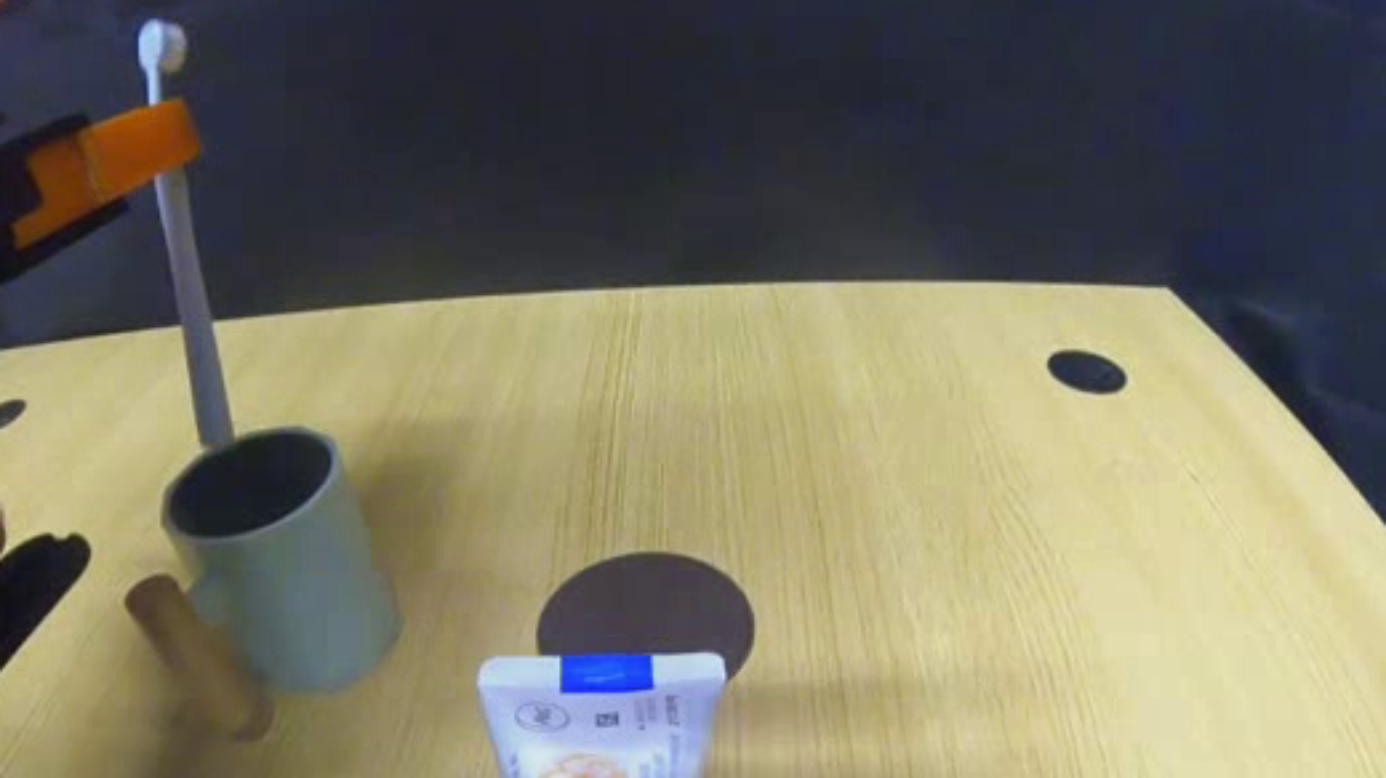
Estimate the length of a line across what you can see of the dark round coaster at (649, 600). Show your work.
Physical size ≈ 8.7 cm
Edge pixels: (551, 597), (752, 620)
Size in the image = sqrt((752 - 551)^2 + (620 - 597)^2) = 202 px
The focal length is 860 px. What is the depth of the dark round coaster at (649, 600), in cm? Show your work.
Distance = focal length * physical size / size in the image = 860 * 8.7 / 202 = 37.0 cm
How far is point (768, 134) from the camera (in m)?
0.498
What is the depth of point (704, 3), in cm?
43.6
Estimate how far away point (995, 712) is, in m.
0.292
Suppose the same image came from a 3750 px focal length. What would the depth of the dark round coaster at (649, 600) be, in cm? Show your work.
Distance = focal length * physical size / size in the image = 3750 * 8.7 / 202 = 161.5 cm
